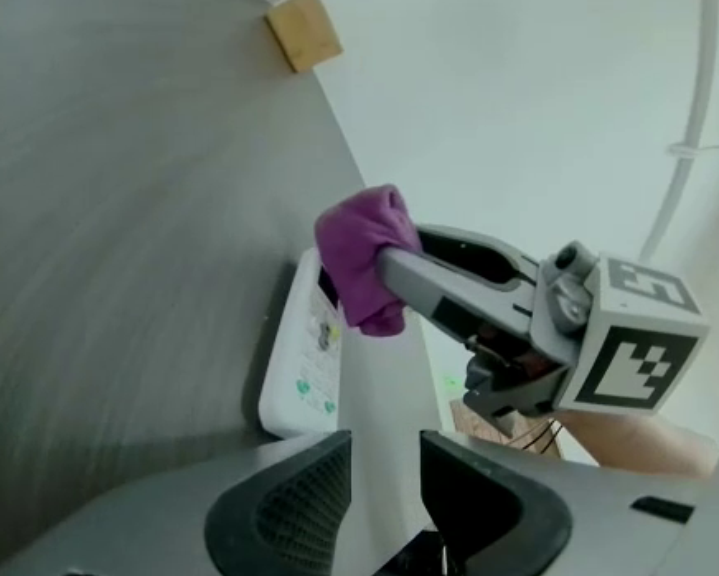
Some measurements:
the depth at the cloth at pixel x=366, y=251 (inches)? Just the number.
6.2
Which is nearer in depth, pixel x=203, y=121 or pixel x=551, y=200?
pixel x=203, y=121
What's the range from the camera to the white remote control at pixel x=304, y=363 (inches)? Just the number.
4.5
What distance separates pixel x=528, y=304 from the camera (inches)? Just the number.
4.9
Next, the distance between the white remote control at pixel x=304, y=363 and pixel x=401, y=118. [inches] Just the number.
27.3
